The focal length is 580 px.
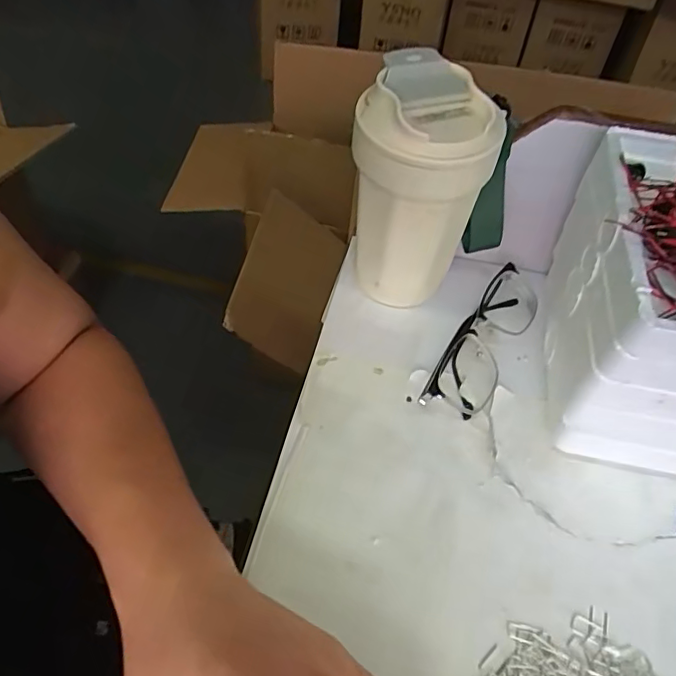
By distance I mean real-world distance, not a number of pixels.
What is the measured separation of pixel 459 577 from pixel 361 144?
0.25 meters

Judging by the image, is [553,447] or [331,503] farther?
[553,447]

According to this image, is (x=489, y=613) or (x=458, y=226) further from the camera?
(x=458, y=226)

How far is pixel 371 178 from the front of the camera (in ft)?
1.14

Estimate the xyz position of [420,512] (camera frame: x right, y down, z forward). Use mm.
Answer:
(48, 101, 335)

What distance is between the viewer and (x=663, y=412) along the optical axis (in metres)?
0.31

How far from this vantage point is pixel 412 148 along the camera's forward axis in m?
0.32

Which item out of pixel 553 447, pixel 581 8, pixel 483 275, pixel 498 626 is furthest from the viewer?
pixel 581 8

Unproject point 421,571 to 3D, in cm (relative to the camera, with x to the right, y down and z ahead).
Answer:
(4.5, 12.7, 31.4)

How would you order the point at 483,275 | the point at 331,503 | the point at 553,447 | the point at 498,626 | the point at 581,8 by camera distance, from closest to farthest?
the point at 498,626
the point at 331,503
the point at 553,447
the point at 483,275
the point at 581,8

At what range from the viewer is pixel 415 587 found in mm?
307

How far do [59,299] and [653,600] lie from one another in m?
0.38

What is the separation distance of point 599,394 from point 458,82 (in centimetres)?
19.7

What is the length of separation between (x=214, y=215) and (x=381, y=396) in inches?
28.36

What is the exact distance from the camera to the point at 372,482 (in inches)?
13.52

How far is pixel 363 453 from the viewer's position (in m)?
0.35

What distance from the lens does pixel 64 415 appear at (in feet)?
1.04

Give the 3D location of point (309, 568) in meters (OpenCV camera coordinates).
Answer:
(-0.015, 0.122, 0.305)

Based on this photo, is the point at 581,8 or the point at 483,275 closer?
the point at 483,275

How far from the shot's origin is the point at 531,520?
335 millimetres

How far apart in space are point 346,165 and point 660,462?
561 mm

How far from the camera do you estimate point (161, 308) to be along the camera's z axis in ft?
4.69

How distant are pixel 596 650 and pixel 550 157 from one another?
302 millimetres
